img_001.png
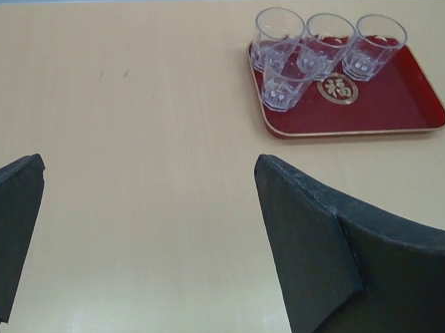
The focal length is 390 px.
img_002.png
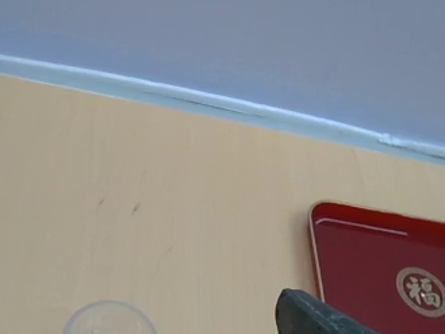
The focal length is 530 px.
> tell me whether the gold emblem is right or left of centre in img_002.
right
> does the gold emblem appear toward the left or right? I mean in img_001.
right
